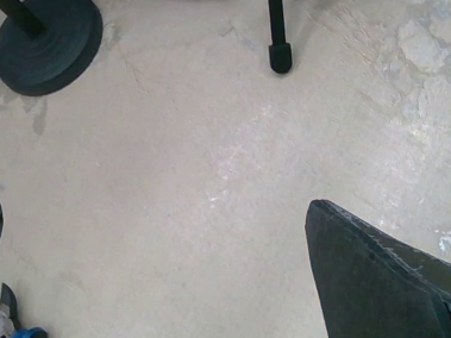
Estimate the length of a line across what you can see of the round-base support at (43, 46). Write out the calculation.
Actual span: about 10.6 cm
Edge pixels: (6, 83), (90, 0)
Apparent span = sqrt((90 - 6)^2 + (83 - 0)^2) = 118 px
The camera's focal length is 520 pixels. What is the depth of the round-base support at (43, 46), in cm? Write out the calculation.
Distance from the camera = focal length * actual span / apparent span = 520 * 10.6 / 118 = 46.7 cm
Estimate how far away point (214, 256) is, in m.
0.346
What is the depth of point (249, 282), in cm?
33.2
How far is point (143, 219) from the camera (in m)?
0.375
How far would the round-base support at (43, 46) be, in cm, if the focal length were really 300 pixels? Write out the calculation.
Distance from the camera = focal length * actual span / apparent span = 300 * 10.6 / 118 = 26.9 cm
